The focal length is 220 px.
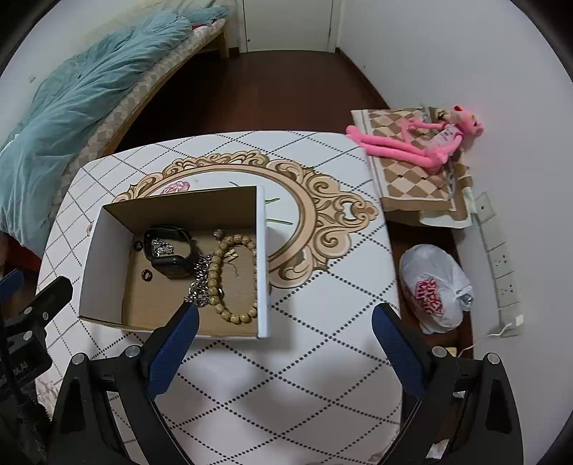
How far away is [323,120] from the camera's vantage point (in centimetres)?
101.0

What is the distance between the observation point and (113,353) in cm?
17.5

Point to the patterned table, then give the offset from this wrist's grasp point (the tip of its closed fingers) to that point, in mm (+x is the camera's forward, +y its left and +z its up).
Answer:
(322, 322), offset (71, -35, -39)

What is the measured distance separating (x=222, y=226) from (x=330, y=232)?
117 millimetres

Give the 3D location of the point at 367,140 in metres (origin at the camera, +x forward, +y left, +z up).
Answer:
(0.608, -0.259, 0.323)

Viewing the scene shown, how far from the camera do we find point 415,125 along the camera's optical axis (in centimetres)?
60.3

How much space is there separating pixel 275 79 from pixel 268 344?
160.3 centimetres

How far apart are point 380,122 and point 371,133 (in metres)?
0.090

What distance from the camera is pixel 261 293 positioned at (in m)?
0.141

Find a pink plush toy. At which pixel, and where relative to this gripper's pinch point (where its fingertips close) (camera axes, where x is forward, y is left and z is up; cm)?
[423,143], offset (49.5, -49.8, 39.7)

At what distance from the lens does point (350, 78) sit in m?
1.276

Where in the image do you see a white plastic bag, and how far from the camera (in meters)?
(433,286), 0.487 meters

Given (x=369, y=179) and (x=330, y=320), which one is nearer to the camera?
(x=330, y=320)

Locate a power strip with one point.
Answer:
(501, 265)

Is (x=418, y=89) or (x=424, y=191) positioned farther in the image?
(x=418, y=89)

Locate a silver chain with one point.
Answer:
[201,283]

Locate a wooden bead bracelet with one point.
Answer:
(218, 283)

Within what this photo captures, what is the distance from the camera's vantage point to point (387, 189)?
0.559 m

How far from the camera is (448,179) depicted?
1.839ft

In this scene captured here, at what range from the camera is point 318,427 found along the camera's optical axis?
0.156 meters

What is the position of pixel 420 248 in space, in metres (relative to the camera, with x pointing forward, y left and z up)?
(0.616, -0.435, -0.018)

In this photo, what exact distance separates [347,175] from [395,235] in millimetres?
540

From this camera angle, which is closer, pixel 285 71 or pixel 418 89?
pixel 418 89
